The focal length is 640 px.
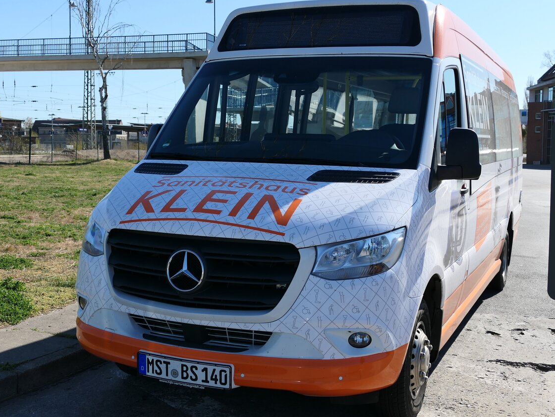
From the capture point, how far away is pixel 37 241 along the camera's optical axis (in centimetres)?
934

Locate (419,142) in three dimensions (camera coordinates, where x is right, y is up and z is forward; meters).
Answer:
(0.91, 0.42, 4.13)

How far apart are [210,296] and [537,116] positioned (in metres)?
82.2

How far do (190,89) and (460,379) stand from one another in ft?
9.94

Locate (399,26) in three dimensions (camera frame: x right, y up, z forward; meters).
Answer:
(0.87, 1.30, 4.62)

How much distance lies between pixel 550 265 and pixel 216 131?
8.15ft

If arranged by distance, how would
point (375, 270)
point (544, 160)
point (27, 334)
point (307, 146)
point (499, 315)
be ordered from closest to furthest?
point (375, 270) → point (307, 146) → point (27, 334) → point (499, 315) → point (544, 160)

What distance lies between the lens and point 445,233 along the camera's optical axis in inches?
167

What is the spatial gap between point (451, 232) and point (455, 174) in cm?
50

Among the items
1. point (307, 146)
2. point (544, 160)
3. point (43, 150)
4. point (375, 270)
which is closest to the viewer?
point (375, 270)

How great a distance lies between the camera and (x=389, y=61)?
14.8 ft

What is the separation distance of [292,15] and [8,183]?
15844mm

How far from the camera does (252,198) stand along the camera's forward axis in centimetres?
362

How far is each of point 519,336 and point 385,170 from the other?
2.95 meters

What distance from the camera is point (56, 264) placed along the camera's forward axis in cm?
780

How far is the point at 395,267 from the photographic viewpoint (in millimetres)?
3408

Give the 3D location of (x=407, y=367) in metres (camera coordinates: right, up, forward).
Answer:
(0.75, -0.92, 3.74)

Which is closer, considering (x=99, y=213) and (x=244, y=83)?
(x=99, y=213)

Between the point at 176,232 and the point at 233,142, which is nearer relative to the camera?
the point at 176,232

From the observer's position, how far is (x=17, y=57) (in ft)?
137

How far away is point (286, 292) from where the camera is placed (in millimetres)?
3339

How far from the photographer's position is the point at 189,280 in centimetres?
348

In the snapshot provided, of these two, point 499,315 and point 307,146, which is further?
point 499,315
